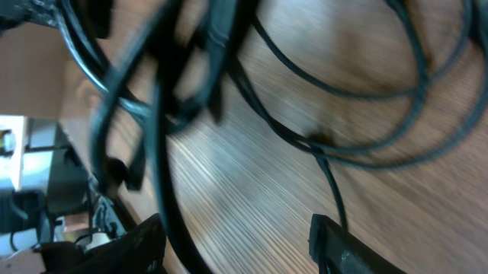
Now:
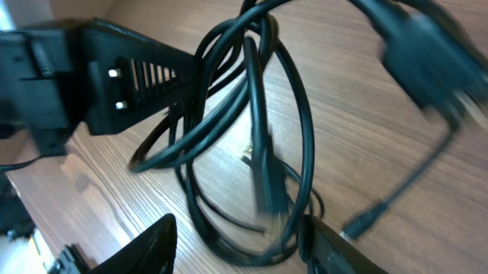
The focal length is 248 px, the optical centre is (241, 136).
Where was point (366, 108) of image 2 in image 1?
out of view
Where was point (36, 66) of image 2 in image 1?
moved
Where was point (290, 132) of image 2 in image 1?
[334, 22]
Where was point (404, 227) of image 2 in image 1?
out of view
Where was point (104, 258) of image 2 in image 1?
[136, 202]
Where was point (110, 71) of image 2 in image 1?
out of view
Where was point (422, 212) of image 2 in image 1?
out of view
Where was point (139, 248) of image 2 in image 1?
on the gripper
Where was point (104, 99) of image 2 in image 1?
moved
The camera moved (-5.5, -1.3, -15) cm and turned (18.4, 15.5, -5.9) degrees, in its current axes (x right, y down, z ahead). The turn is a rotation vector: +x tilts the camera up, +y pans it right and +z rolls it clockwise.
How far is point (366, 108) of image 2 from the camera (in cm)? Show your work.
Same point in image 1: out of view, so can't triangulate
Estimated depth: about 36.9 cm
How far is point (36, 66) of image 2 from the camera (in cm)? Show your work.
Same point in image 1: it moved, so can't triangulate
Estimated depth: about 11.7 cm
